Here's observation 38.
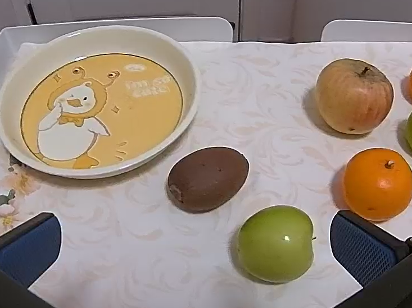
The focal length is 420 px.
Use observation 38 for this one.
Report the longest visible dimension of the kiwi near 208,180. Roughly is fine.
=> About 3 inches.
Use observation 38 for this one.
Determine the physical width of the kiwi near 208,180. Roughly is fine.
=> About 2 inches.
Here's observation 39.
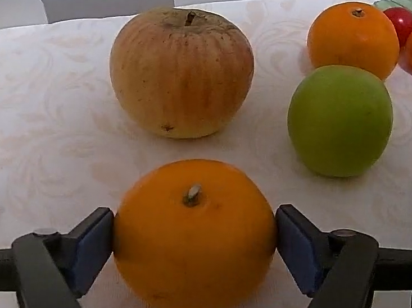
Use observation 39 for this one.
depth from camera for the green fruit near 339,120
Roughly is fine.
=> About 7 inches.
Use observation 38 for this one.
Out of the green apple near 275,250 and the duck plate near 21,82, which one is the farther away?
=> The duck plate.
